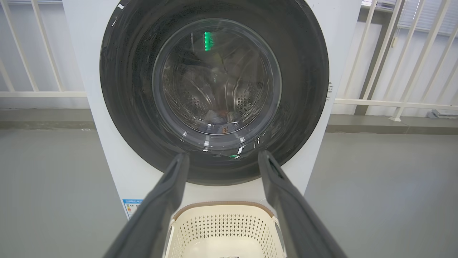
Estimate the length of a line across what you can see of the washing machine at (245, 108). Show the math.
Actual size ≈ 56.4 cm
Opposite edges: (90, 108), (330, 108)
Apparent size = 330 − 90 = 240 px
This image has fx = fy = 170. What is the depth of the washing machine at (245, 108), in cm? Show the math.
Depth = focal length × actual size / apparent size = 170 × 56.4 / 240 = 40.0 cm
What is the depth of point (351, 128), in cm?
127.1
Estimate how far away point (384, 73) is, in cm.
116.2
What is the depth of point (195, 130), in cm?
45.7
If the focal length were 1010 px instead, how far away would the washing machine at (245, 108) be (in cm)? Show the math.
Depth = focal length × actual size / apparent size = 1010 × 56.4 / 240 = 237.3 cm
